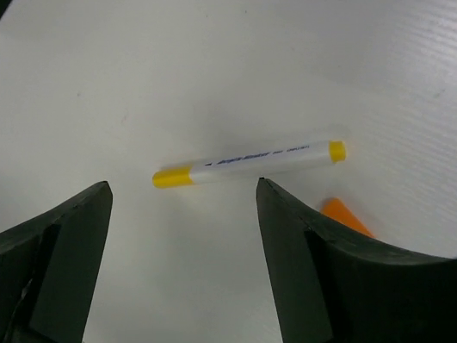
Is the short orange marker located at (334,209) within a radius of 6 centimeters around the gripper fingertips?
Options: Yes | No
No
